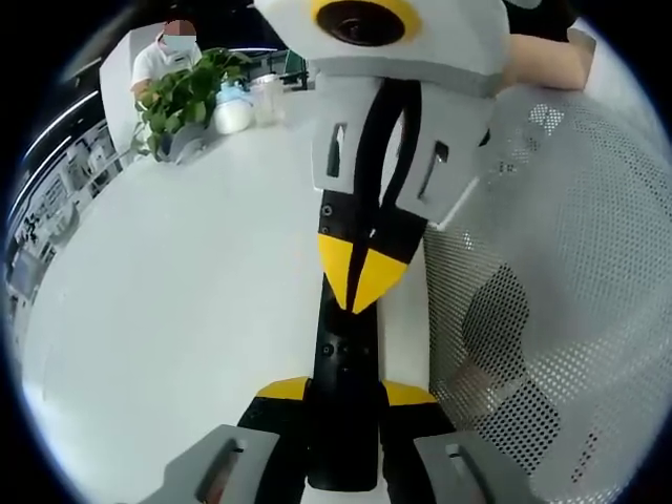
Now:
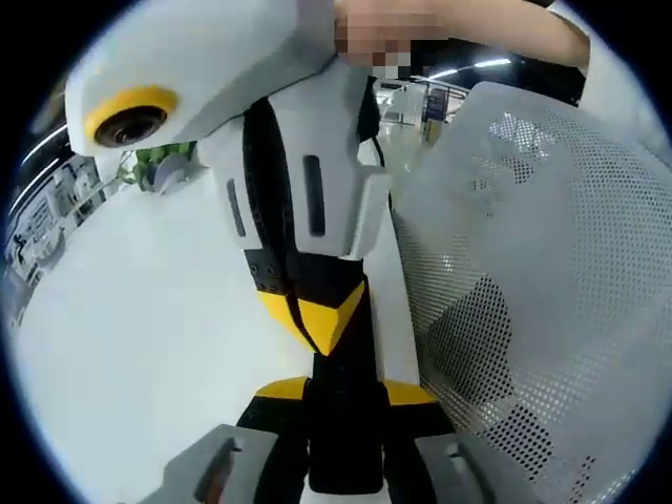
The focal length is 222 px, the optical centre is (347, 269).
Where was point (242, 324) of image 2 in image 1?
[256, 307]
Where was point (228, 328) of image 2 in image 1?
[242, 310]
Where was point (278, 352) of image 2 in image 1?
[292, 339]
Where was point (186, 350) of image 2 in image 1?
[199, 331]
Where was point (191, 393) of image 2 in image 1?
[203, 376]
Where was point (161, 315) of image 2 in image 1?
[174, 294]
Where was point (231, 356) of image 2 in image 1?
[244, 340]
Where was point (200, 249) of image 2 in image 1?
[215, 223]
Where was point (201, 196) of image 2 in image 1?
[218, 166]
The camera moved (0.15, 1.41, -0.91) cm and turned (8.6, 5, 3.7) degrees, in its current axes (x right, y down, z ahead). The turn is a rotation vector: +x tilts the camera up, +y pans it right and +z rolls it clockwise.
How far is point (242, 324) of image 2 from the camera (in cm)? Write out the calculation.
In image 1: (256, 307)
Lens distortion: too large to triangulate
Depth ≈ 15.4 cm
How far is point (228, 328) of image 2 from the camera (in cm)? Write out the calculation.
In image 1: (242, 310)
Lens distortion: too large to triangulate
Depth ≈ 15.1 cm
